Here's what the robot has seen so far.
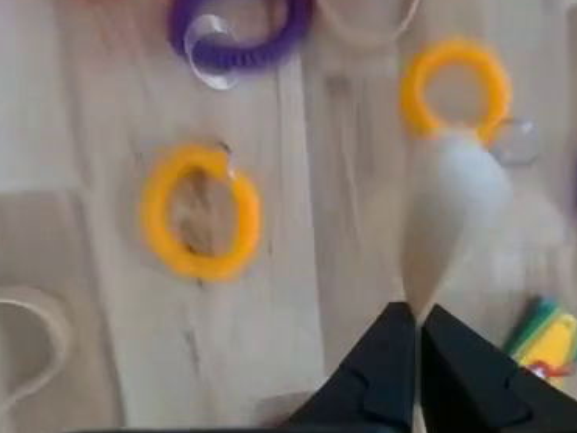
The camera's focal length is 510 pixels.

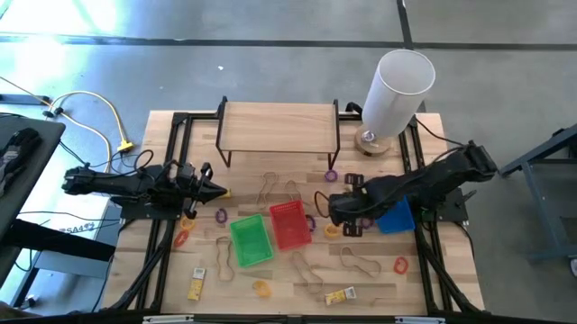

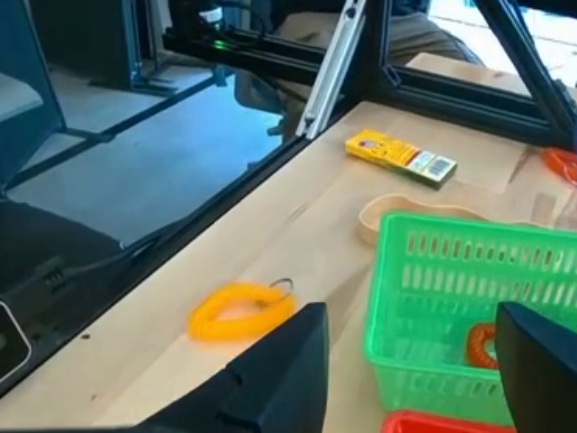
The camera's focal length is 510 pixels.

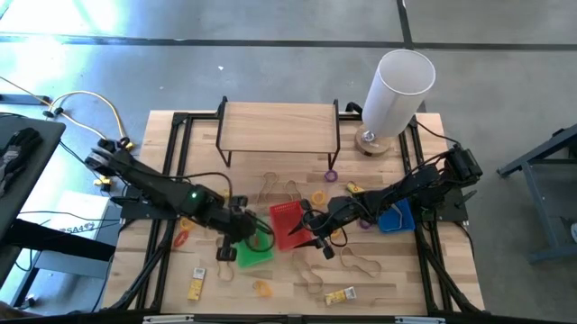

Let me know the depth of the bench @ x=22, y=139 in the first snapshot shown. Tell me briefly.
Looks like 216 millimeters.
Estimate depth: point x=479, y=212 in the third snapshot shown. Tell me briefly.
Looks like 391 millimeters.
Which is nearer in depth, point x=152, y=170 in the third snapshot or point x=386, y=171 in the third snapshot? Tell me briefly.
Point x=386, y=171 in the third snapshot, it seems.
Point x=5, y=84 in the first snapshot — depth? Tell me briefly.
It's about 214 millimeters away.
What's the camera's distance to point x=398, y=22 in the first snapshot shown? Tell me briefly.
222 millimeters, roughly.
